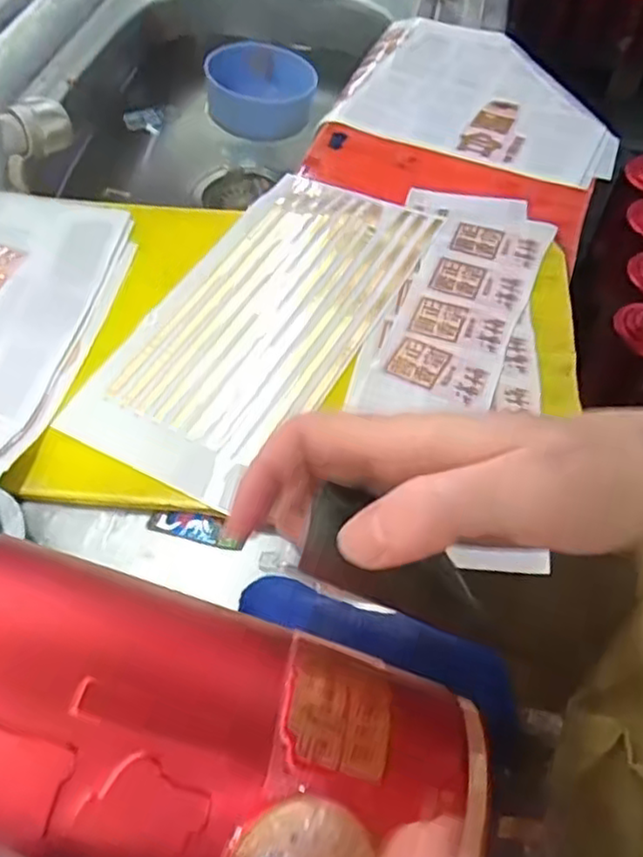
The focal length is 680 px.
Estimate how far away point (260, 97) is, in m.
0.661
